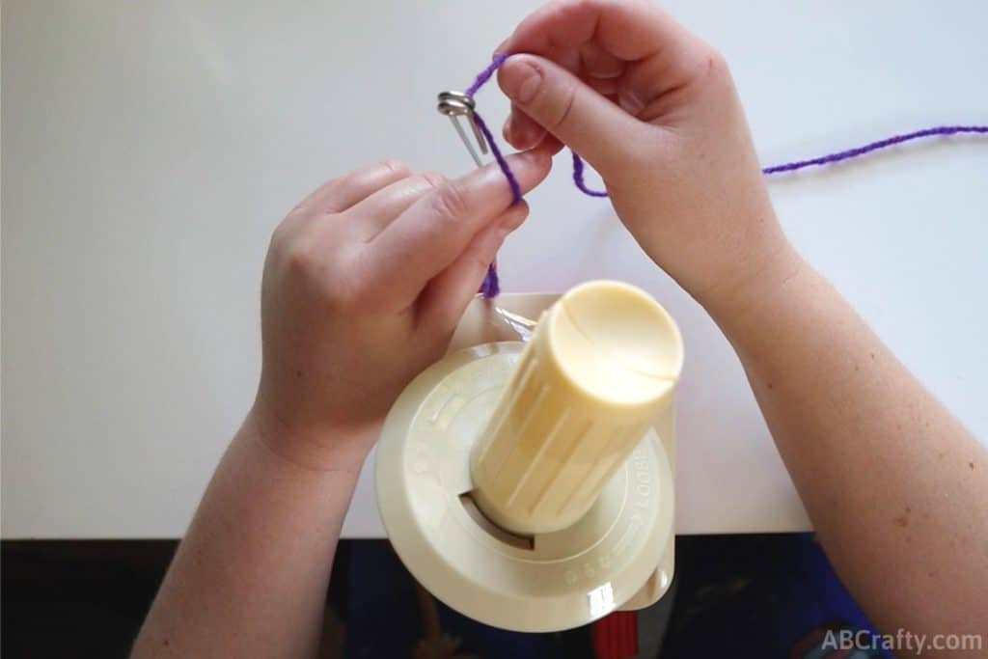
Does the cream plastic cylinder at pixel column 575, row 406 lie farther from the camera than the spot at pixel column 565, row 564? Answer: No.
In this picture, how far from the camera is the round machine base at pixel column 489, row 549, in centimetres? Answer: The round machine base at pixel column 489, row 549 sits about 39.4 cm away.
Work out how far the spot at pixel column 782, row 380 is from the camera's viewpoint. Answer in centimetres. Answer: Maybe 51.3 cm.
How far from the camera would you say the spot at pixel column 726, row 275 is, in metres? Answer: Looks like 0.509 m.
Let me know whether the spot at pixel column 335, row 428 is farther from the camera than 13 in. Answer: Yes.
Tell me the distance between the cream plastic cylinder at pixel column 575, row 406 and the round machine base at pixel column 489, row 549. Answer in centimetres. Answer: Approximately 10.6 cm.
